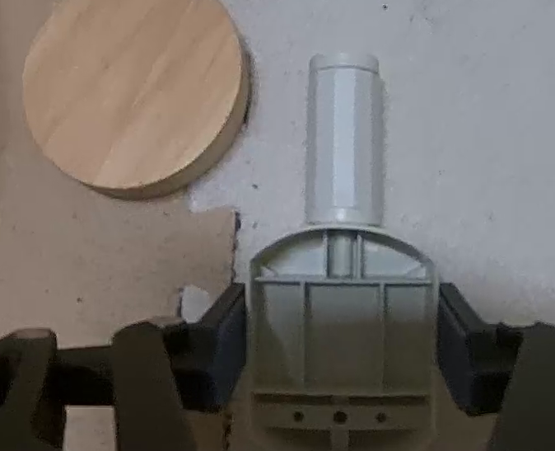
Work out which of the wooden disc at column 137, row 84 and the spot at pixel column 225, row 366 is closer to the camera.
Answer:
the spot at pixel column 225, row 366
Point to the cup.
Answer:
I'd need a view that shows the cup, and this one doesn't.
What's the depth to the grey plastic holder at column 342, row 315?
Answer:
about 14.3 cm
